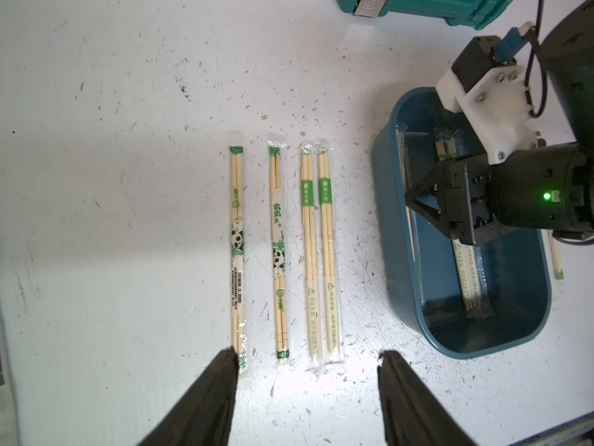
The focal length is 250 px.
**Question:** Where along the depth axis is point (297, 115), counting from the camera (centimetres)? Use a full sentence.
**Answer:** The camera depth at point (297, 115) is 28.2 cm.

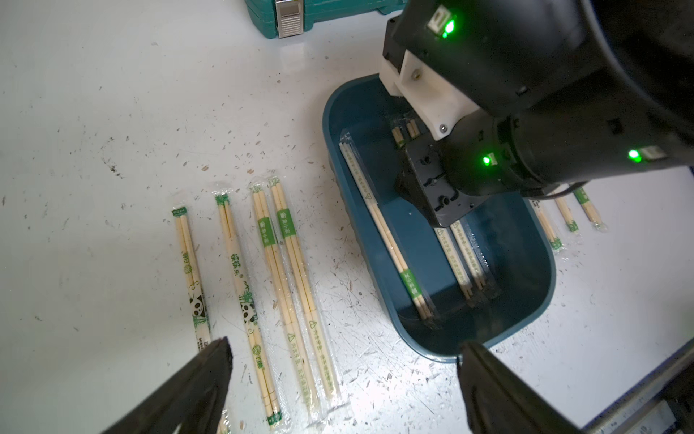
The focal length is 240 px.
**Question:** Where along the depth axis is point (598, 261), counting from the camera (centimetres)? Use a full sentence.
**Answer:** The camera depth at point (598, 261) is 30.0 cm.

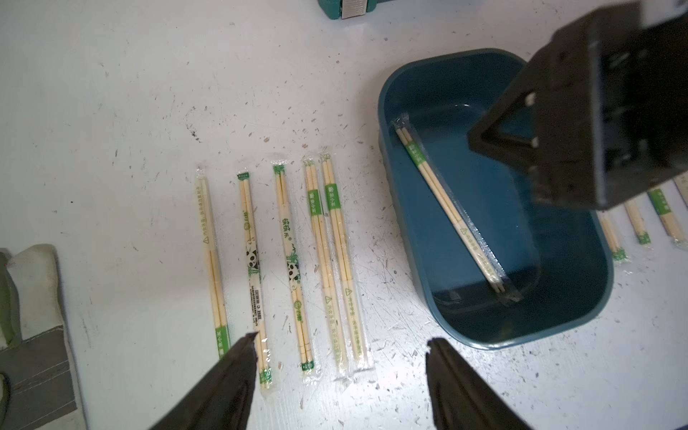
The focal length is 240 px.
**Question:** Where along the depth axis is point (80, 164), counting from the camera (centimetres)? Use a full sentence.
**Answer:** The camera depth at point (80, 164) is 26.7 cm.

